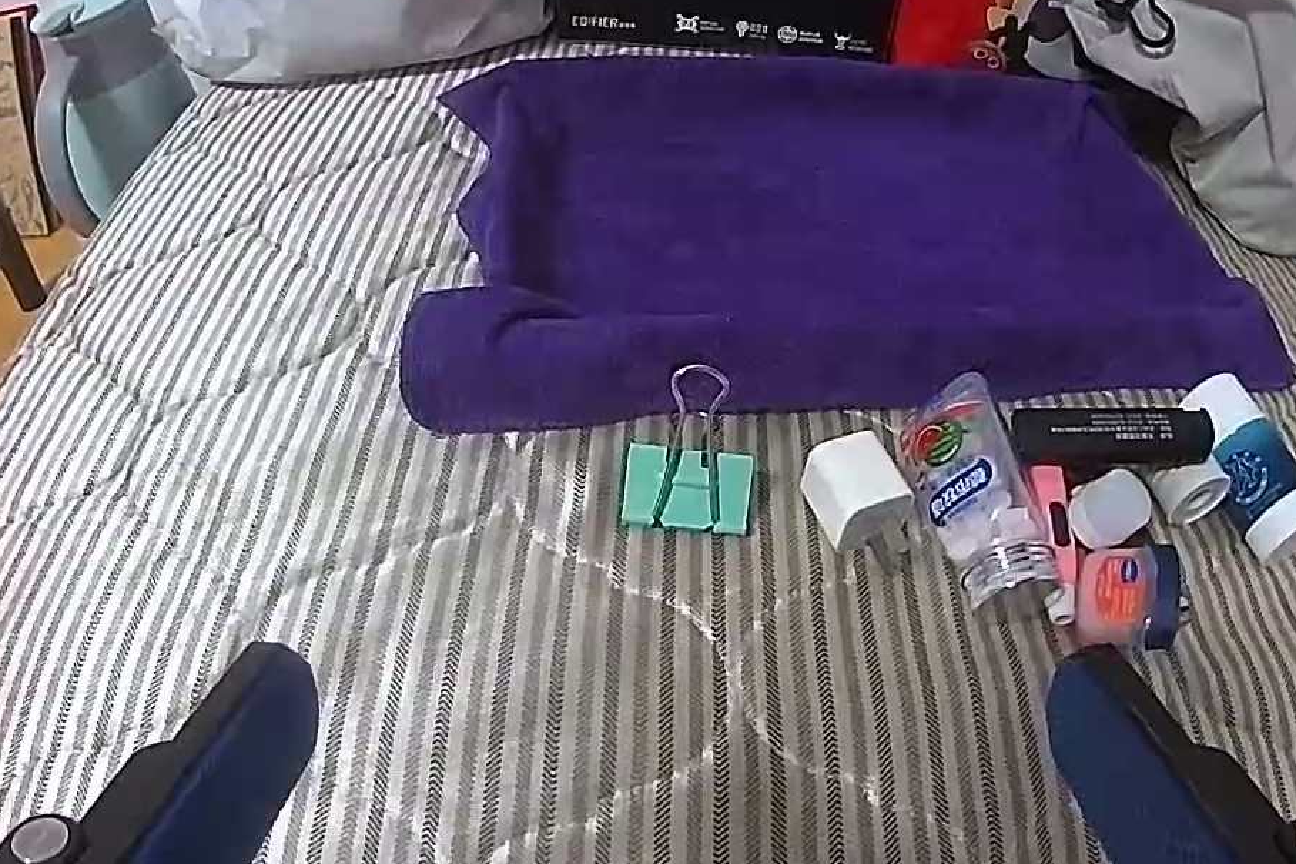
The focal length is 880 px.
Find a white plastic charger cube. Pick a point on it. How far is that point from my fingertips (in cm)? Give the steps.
Where the fingertips would meet: at (684, 626), depth ~ 13.1 cm
White plastic charger cube: at (857, 495), depth ~ 27.2 cm
Ahead = object depth - fingertip depth = 27.2 - 13.1 = 14.1 cm
Right of the fingertips ~ 5.4 cm
Down from the fingertips ~ -0.4 cm
Total distance = sqrt(ahead**2 + right**2 + down**2) = sqrt(14.1**2 + 5.4**2 + (-0.4)**2) = 15.1 cm
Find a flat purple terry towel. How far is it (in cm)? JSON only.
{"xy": [829, 224], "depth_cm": 40.0}
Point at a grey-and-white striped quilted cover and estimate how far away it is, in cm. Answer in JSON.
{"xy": [558, 766], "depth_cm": 22.8}
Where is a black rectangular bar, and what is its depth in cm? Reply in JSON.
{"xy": [1109, 434], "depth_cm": 28.9}
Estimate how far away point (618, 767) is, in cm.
22.9
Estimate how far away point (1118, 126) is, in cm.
47.1
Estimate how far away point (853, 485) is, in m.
0.274
